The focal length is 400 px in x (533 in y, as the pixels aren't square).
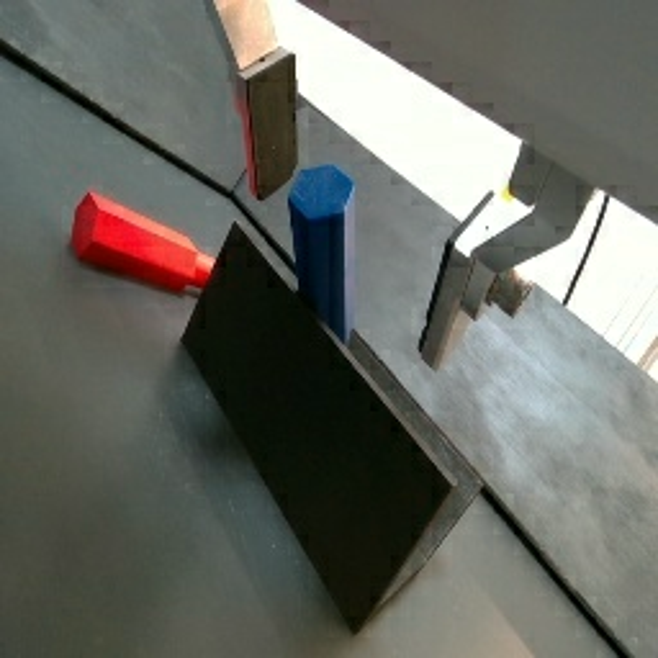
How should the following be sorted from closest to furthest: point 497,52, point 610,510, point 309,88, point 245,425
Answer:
1. point 497,52
2. point 245,425
3. point 610,510
4. point 309,88

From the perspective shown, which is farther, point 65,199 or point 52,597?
point 65,199

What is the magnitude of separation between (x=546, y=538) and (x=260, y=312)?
273mm

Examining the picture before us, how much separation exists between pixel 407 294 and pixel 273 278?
0.960 feet

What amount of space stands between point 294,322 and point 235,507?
0.05m

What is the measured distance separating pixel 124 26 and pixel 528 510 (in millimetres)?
491

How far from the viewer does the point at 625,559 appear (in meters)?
0.30

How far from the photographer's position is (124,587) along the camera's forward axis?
90mm

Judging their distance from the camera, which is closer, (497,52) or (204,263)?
(497,52)

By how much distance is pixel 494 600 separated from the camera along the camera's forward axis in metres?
0.21

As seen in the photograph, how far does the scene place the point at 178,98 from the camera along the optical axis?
0.44 m

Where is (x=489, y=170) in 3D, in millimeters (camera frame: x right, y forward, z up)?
(229, 544, 164)

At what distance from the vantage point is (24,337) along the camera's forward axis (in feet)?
0.40

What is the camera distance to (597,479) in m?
0.33

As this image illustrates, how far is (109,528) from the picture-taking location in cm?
9.8

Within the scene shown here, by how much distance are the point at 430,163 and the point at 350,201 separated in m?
0.49

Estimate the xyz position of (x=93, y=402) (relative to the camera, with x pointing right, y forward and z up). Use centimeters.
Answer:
(-7.0, 12.3, -1.6)

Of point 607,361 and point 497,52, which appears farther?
point 607,361

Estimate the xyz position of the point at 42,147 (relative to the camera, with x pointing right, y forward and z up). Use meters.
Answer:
(-0.166, 0.237, 0.082)

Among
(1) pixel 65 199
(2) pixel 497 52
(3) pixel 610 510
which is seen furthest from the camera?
(3) pixel 610 510

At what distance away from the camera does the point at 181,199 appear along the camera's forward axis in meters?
0.36

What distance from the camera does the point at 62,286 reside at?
0.506 feet

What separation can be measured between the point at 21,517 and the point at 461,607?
6.71 inches
